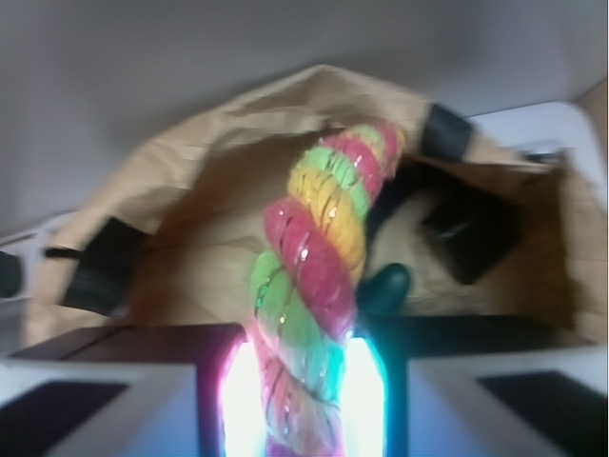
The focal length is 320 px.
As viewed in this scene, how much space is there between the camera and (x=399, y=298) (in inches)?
7.39

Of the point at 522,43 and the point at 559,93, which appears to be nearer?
the point at 522,43

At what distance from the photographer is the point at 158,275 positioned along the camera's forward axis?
0.214m

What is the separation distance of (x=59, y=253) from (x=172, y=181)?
2.00 inches

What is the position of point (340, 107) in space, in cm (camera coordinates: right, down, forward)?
(2.2, -5.4, 13.5)

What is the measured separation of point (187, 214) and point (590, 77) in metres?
0.274

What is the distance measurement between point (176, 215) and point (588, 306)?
0.207 m

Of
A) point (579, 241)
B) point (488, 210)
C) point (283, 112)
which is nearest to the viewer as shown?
point (579, 241)

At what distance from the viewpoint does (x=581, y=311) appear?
97 millimetres

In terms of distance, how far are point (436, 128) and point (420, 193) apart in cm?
9.4

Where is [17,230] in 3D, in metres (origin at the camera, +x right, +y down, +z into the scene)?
(-0.230, -0.002, 0.248)

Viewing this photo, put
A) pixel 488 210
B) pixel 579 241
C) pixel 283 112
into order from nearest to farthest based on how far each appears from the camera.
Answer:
pixel 579 241 < pixel 283 112 < pixel 488 210

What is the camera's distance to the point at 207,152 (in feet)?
0.419

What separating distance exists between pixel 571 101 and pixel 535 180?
0.520 feet

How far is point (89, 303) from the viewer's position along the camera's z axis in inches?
4.72

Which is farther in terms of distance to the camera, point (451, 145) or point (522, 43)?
point (522, 43)

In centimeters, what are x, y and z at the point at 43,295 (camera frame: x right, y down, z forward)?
(-9.3, 2.4, 11.2)

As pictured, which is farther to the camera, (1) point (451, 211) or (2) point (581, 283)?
(1) point (451, 211)

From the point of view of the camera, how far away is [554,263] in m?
0.173

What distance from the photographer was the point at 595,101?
7.05 inches

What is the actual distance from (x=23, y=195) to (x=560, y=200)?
30.2cm

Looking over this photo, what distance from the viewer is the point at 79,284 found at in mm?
117

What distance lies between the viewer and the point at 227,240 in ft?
0.688
